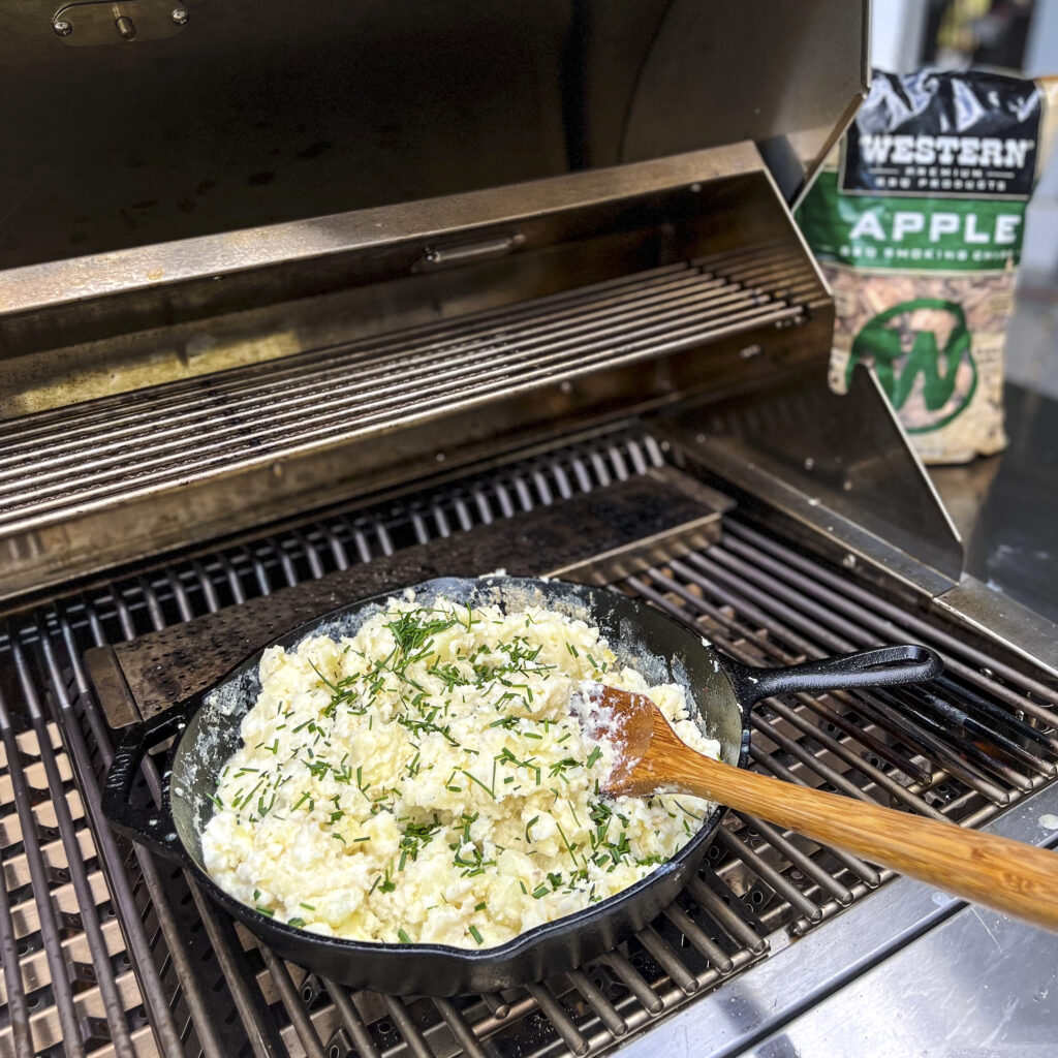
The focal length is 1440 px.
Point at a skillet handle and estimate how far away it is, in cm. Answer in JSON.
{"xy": [840, 671], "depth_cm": 79.9}
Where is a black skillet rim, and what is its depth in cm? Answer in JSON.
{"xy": [530, 934], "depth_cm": 66.9}
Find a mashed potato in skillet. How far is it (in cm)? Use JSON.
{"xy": [435, 781], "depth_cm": 75.1}
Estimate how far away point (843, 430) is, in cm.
103.2
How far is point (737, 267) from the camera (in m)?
1.034
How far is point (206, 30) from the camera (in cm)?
75.1
